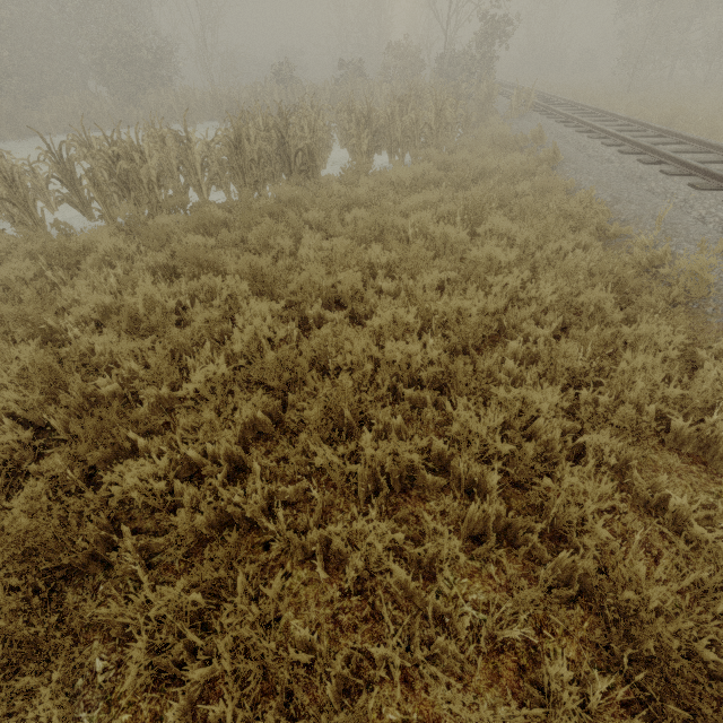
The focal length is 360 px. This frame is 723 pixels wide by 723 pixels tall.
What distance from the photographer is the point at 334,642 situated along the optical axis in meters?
2.36

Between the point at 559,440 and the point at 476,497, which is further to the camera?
the point at 559,440

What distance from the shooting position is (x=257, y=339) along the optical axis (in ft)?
15.1

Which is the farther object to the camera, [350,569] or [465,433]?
[465,433]

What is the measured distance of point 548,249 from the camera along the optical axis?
575cm

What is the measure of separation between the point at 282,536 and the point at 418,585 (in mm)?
1073

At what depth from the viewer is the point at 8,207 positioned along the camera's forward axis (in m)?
8.25

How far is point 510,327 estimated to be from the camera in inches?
179

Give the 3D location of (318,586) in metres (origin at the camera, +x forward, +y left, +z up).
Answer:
(2.61, 0.31, -1.63)

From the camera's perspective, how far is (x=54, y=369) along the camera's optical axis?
3.76m

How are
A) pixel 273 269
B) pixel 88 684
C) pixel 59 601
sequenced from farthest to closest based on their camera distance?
pixel 273 269
pixel 59 601
pixel 88 684

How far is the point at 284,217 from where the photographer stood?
704cm

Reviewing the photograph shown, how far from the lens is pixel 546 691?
2.01 m

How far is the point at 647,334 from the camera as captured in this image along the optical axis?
155 inches

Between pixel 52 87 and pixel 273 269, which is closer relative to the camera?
pixel 273 269

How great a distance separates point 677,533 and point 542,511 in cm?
97

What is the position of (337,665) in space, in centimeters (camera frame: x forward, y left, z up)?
(204, 14, -172)

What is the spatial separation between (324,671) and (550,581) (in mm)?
1545

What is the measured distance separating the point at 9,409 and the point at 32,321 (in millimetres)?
1633

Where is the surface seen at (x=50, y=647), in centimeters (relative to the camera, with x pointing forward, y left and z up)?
(230, 198, -182)

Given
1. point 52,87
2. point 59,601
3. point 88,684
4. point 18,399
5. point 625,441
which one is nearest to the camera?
point 88,684

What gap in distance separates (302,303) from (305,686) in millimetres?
3946

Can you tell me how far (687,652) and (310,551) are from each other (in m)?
2.39
